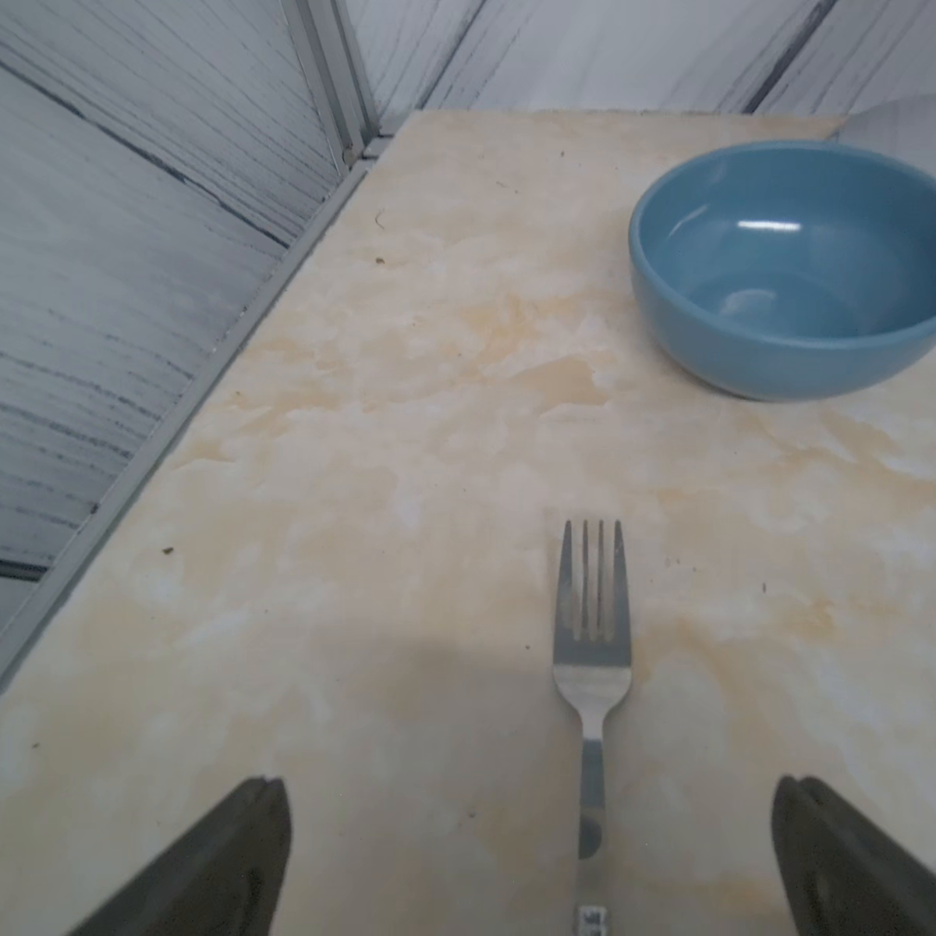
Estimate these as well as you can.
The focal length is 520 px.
[request] How far are the gripper fingertips from the fork?
1: 2.8 centimeters
2: 6.6 centimeters
3: 4.3 centimeters
[reply] 2
